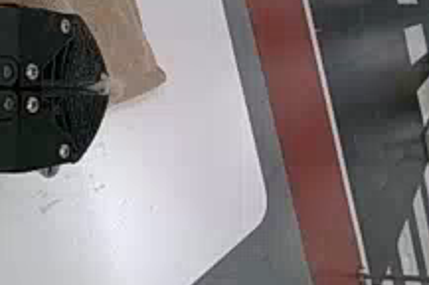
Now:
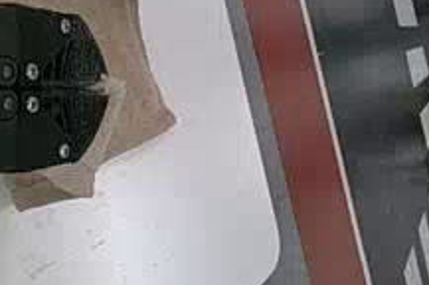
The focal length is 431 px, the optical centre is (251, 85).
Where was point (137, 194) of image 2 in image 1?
[133, 148]
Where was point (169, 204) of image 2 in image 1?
[162, 158]
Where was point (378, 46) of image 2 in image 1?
[376, 23]
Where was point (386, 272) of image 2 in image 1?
[379, 242]
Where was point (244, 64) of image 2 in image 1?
[241, 40]
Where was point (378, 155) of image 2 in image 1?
[374, 131]
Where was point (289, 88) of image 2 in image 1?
[286, 64]
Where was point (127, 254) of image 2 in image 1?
[125, 199]
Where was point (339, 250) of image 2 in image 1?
[333, 222]
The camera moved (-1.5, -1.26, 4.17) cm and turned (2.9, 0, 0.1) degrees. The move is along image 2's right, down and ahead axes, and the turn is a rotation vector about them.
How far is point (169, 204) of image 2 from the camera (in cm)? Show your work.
Same point in image 1: (162, 158)
Lens distortion: small
Without the rotation = (162, 158) rotated by (-2.9, 0, -0.1) degrees = (161, 181)
Parallax in y = 181 - 204 = -23 px
Pixels from centre = 181 - 85 = 96 px
Depth = (focal length * move down - pixels from centre * move ahead) / parallax = (431 * (-1.26) - 96 * 4.17) / (-23) = (-543.06 - 400.32) / (-23) = -943.38 / (-23) = 41.0 cm
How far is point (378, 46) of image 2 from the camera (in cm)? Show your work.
Same point in image 1: (376, 23)
Lens distortion: small
Without the rotation = (376, 23) rotated by (-2.9, 0, -0.1) degrees = (375, 45)
Parallax in x = 375 - 378 = -3 px, too small to triangulate
Estimated depth ~ 502.8 cm
